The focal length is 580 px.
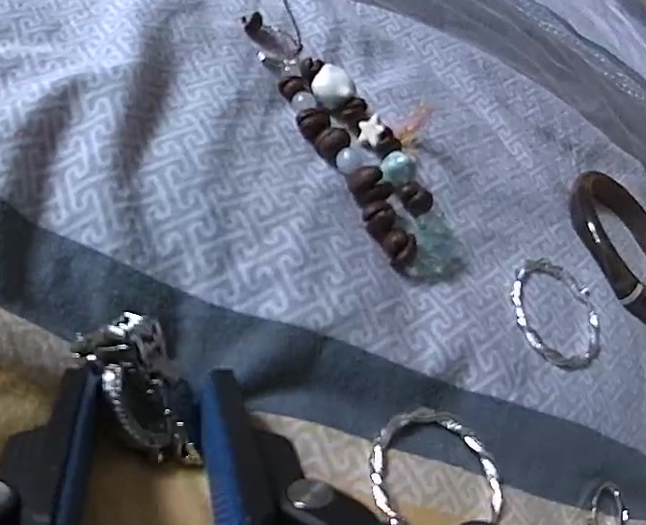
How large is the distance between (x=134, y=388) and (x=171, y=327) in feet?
0.059

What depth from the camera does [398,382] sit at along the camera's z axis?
0.140 m

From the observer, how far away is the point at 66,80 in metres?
0.140

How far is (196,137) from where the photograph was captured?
0.152 meters

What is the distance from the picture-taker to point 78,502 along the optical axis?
0.078 m

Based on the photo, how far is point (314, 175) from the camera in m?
0.166

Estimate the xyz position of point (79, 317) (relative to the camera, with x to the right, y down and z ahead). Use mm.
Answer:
(-50, 12, 112)

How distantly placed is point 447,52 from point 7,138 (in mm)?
202

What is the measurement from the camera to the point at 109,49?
0.509 feet

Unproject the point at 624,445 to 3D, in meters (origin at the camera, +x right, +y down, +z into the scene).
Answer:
(0.105, 0.059, 0.167)

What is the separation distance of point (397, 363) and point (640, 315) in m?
0.142

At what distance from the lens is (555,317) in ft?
0.595

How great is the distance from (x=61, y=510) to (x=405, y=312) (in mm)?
102

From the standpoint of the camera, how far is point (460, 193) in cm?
19.3

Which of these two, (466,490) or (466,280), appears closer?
(466,490)

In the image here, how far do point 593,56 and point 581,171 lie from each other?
9.94 inches

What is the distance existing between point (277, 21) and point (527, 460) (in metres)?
0.172

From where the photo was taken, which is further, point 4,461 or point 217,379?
point 217,379

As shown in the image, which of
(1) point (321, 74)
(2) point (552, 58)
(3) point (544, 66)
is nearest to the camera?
(1) point (321, 74)

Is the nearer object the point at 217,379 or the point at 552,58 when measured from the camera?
the point at 217,379

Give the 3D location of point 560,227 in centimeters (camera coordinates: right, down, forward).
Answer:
(9.5, -1.2, 21.2)

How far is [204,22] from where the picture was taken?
0.183 metres

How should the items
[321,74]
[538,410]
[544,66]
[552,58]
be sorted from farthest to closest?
[552,58] > [544,66] > [321,74] > [538,410]
